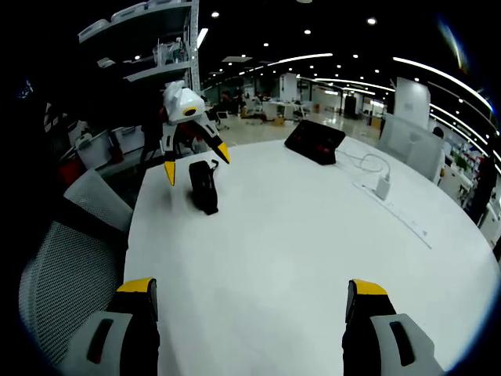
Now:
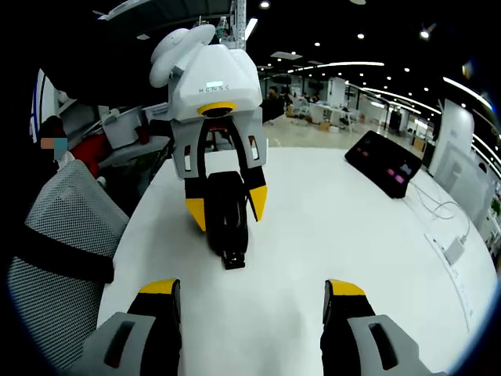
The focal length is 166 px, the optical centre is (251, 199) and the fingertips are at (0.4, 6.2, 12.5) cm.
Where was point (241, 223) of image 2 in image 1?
[212, 187]
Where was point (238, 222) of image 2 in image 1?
[210, 185]
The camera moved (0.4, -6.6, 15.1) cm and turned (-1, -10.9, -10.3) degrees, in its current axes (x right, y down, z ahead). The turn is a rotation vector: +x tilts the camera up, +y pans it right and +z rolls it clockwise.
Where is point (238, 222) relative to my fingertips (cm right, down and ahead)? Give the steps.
Same point in image 1: (210, 185)
Lens distortion: too large to triangulate
Estimated depth ≈ 17.7 cm
Right of the camera = (x - centre x) · depth / focal length = (238 - 251) · 17.7 / 166 = -1.4 cm
Down from the camera = (y - centre y) · depth / focal length = (222 - 199) · 17.7 / 166 = 2.5 cm
From the fingertips = (right, down, depth) - fingertips = (-1.4, 2.5, 17.7) - (0.4, 6.2, 12.5) = (-1.8, -3.7, 5.2) cm
Is that point where the fingertips would close? no
